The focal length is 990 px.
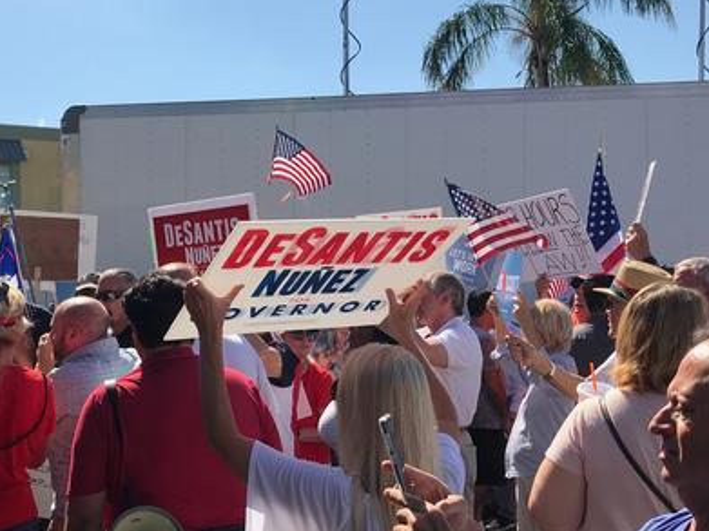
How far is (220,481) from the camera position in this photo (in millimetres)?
3153

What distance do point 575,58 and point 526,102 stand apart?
12.1m

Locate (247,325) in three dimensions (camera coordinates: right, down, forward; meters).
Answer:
(-0.33, 0.18, 3.01)

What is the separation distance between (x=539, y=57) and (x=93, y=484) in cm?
2383

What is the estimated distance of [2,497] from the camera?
3558mm

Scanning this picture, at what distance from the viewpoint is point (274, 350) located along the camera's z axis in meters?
5.08

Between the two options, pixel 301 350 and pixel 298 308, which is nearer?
pixel 298 308

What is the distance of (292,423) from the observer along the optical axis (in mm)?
5114

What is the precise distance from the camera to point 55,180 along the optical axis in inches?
1186

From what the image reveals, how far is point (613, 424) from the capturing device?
2.88m

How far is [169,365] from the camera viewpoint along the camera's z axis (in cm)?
326

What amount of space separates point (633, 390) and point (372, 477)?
90 cm

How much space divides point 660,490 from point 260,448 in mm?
1135

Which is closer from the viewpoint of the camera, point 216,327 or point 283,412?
point 216,327

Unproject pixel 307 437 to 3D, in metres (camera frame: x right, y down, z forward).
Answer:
(-0.24, 0.88, 5.01)

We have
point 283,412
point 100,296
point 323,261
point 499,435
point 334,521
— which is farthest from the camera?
point 499,435

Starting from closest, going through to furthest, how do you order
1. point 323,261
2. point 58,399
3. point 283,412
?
point 323,261
point 58,399
point 283,412

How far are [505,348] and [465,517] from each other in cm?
508

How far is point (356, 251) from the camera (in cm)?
317

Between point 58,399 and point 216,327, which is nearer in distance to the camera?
point 216,327

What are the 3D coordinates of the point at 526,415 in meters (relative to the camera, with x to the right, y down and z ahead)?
(0.76, 0.67, 4.44)

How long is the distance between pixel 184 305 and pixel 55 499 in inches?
65.1

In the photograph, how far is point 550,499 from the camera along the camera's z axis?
291cm
